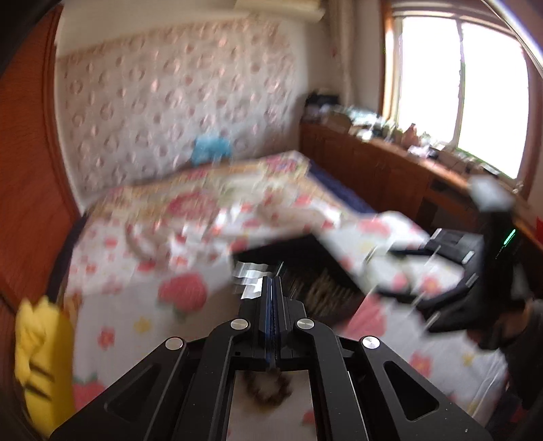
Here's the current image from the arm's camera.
How far into the scene is point (327, 107), counting from the camera? [meters] Digits only.
1.76
Need depth of point (403, 165) from the camera. [meters] Digits only.
1.14
In terms of distance from the camera, does point (187, 265) exceed point (311, 137)?
No.
